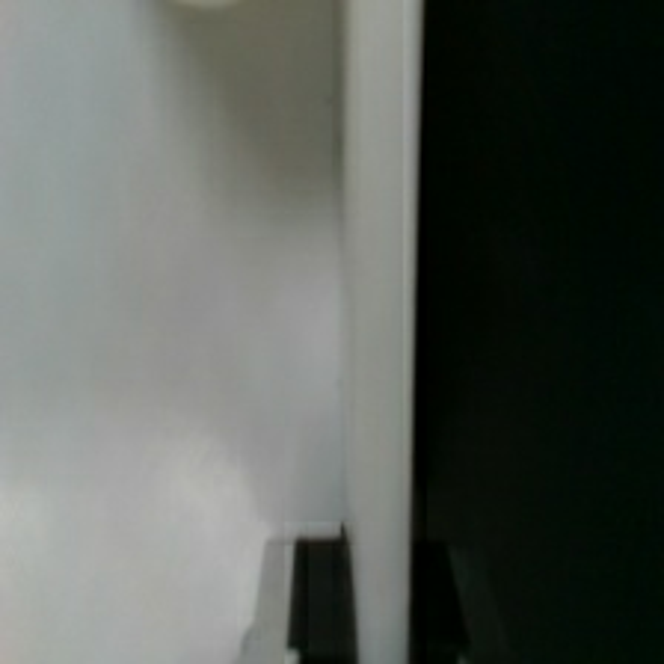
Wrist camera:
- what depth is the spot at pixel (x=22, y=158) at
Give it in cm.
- Close to 6.5 cm.
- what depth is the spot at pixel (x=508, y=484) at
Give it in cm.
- Close to 9.5 cm.
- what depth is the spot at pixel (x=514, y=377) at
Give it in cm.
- Close to 9.2 cm.
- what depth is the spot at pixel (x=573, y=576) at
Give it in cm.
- Close to 10.1 cm.
